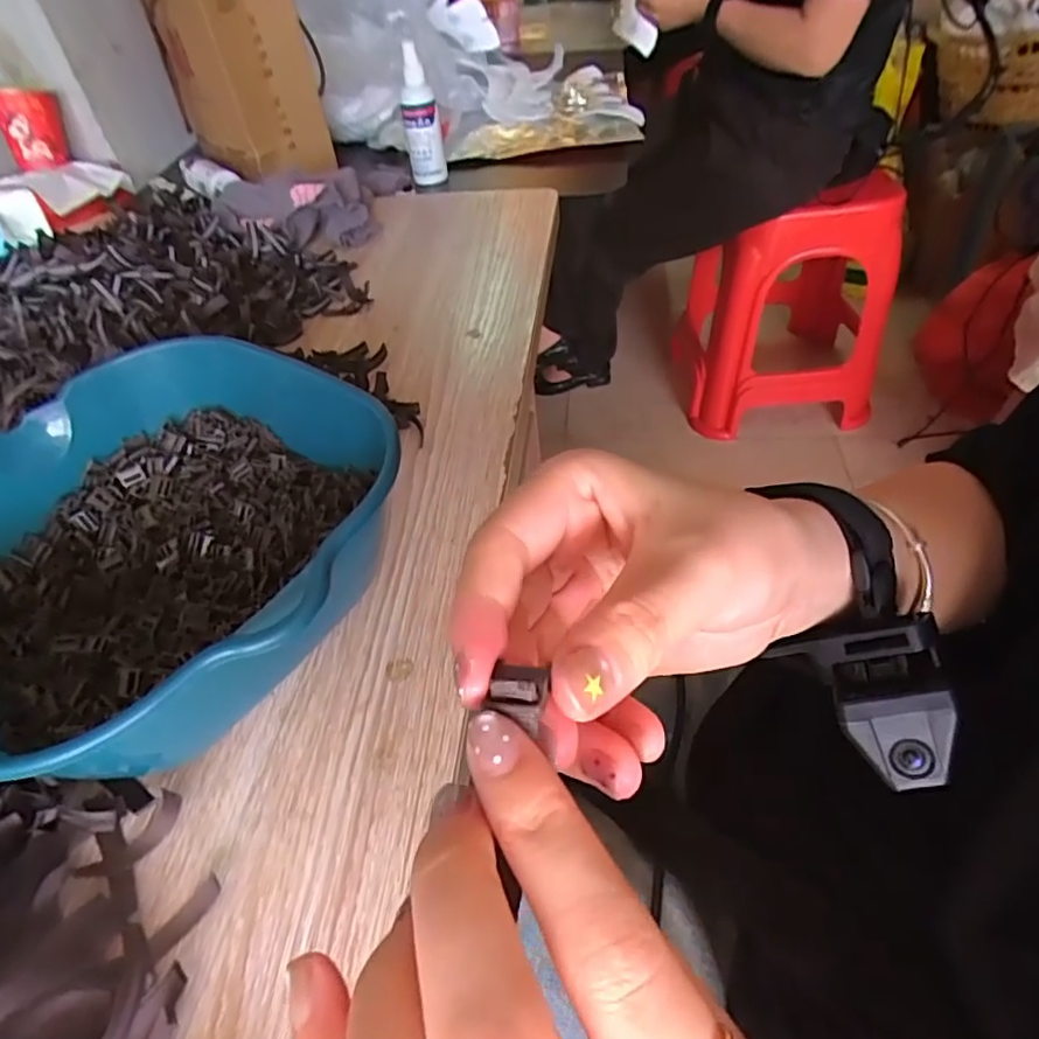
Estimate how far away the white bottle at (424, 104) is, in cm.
72.1
